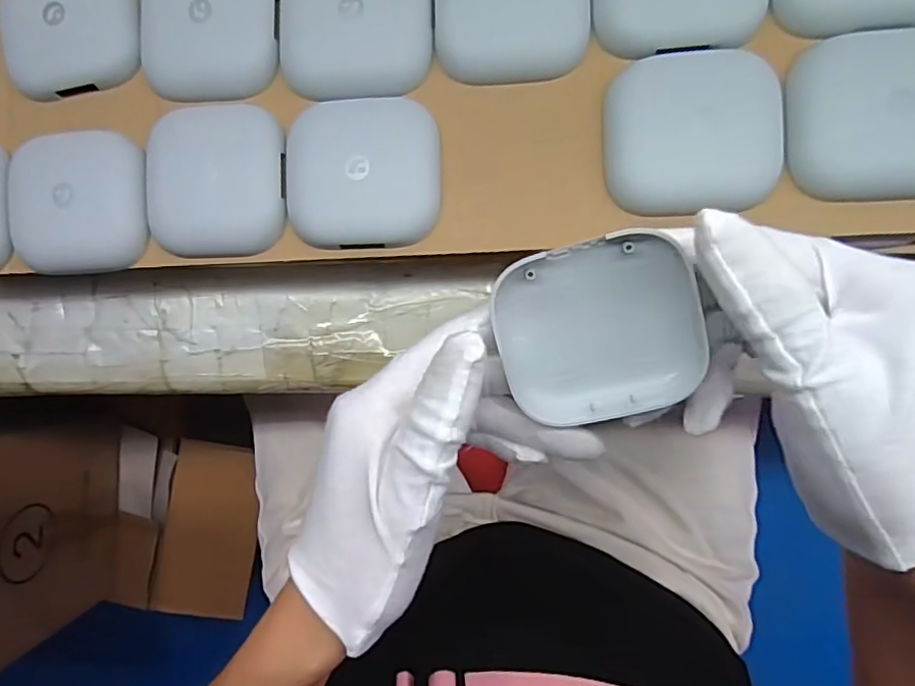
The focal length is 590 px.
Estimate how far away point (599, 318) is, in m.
0.207
